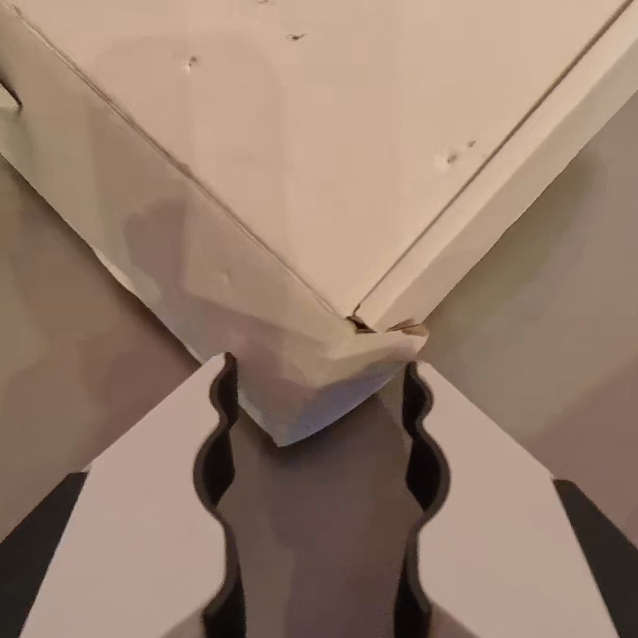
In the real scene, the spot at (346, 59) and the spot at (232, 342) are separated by 0.072 meters, point to point.
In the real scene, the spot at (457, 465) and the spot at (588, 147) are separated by 0.136 meters, point to point.
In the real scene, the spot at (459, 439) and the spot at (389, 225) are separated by 0.049 meters, point to point.
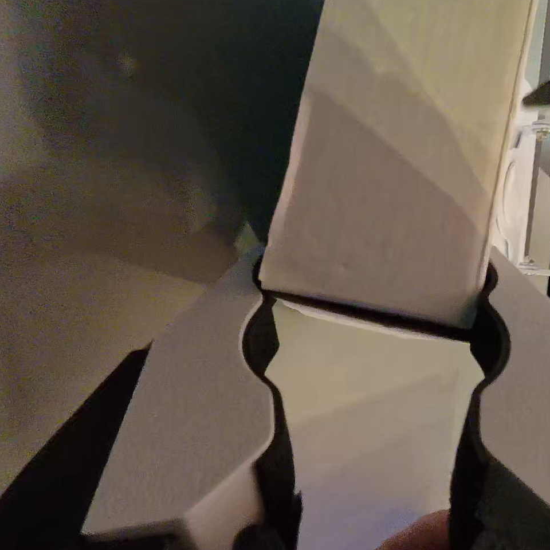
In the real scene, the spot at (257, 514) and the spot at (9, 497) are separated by 0.034 meters, point to point.
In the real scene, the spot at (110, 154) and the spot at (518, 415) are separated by 0.128 meters, point to point.
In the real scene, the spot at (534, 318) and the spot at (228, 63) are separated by 0.136 meters, point to point.
